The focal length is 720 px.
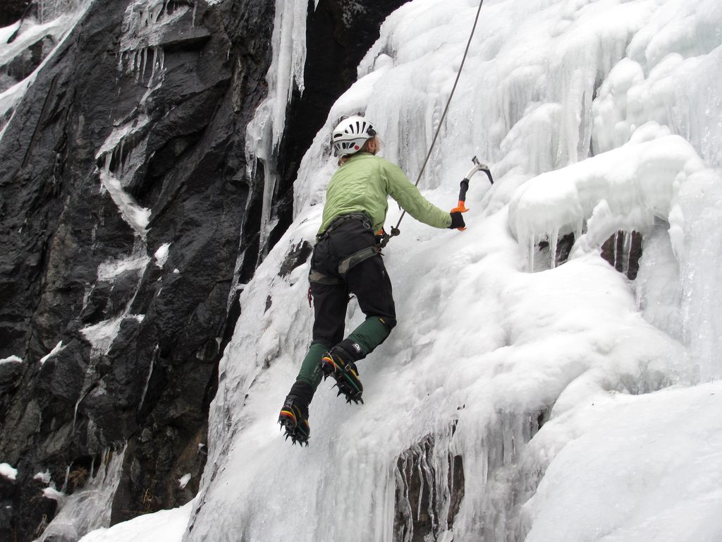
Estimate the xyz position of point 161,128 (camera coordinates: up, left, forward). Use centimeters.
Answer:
(171, 238, 857)

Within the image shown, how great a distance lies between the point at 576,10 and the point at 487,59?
0.70 m

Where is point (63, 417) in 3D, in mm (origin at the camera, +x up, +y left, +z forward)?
(-1697, 3456, 8305)

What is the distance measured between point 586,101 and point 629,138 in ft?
1.49

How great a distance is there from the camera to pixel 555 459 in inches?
89.9

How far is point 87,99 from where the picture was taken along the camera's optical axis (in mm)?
9141

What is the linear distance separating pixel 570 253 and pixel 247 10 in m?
6.60

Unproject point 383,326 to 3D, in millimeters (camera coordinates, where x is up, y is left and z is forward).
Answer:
(-272, -109, 3523)

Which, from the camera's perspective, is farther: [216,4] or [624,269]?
[216,4]

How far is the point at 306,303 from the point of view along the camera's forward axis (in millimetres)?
4758

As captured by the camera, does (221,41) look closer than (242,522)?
No

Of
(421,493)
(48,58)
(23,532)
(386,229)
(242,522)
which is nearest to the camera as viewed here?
(421,493)

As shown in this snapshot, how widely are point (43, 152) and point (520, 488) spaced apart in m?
8.83

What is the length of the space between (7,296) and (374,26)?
5.67m

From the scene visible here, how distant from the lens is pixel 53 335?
862 centimetres

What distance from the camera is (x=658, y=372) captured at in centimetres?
251

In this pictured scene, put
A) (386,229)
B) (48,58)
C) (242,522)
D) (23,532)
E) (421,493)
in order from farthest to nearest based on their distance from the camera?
(48,58) → (23,532) → (386,229) → (242,522) → (421,493)

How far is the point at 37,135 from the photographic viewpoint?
31.7ft

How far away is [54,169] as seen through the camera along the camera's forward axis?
934 cm

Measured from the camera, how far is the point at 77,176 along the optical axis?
8.98 meters

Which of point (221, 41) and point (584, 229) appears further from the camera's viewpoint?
point (221, 41)

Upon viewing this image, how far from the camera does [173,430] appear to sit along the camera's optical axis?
7.57 meters

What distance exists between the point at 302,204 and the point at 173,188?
2688 millimetres
